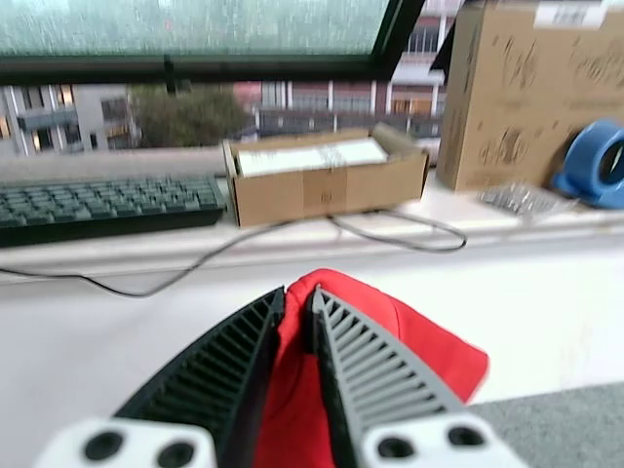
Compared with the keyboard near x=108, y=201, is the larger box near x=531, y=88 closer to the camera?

No

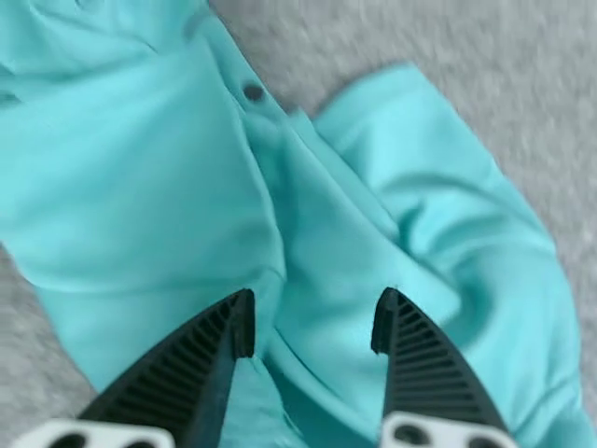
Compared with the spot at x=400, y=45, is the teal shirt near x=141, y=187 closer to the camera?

Yes

